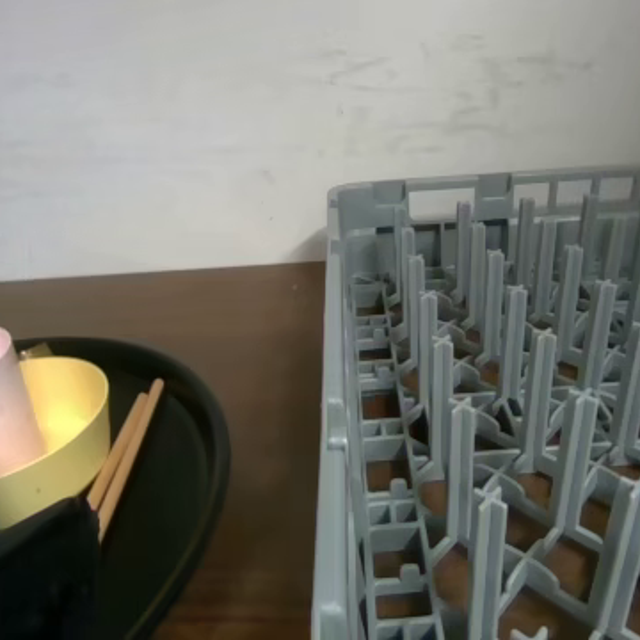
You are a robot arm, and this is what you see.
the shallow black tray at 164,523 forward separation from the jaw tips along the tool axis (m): 0.166
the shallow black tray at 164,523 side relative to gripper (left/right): left
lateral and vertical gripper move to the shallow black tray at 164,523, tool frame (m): left: 0.113, then down: 0.161
